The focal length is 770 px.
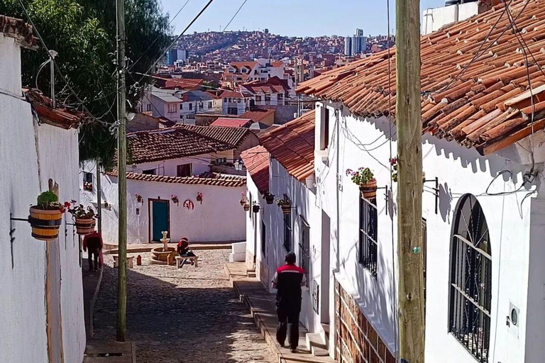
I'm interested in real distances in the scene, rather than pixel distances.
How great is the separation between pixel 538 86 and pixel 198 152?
94.4 feet

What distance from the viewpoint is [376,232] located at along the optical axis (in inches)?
385

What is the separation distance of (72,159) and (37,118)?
4163 mm

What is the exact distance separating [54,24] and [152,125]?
2633 cm

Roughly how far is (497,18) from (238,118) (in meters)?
40.6

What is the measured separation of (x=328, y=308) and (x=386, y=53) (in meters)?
4.36

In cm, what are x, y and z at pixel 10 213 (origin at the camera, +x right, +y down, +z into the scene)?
(-205, 25, 606)

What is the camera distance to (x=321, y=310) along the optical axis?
12.9m

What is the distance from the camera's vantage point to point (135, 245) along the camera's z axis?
94.1ft

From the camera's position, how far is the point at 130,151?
74.8 ft

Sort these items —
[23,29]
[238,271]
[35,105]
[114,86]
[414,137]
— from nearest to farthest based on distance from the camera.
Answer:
[414,137]
[23,29]
[35,105]
[114,86]
[238,271]

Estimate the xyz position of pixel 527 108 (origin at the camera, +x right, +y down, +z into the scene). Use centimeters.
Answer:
(161, -46, 489)

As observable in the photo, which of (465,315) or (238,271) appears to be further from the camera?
(238,271)

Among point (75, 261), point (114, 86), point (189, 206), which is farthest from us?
point (189, 206)

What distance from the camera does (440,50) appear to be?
9.52 metres

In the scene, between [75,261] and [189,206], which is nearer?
[75,261]

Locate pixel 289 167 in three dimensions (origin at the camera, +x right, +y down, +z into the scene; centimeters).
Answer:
(32, -26, 1465)

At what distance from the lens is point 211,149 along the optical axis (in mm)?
34250

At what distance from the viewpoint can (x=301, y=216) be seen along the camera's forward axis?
1512cm

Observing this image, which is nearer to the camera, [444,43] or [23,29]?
[23,29]

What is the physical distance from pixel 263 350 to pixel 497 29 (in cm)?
709

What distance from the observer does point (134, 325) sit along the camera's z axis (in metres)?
16.1

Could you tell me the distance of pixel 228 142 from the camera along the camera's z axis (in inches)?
1458
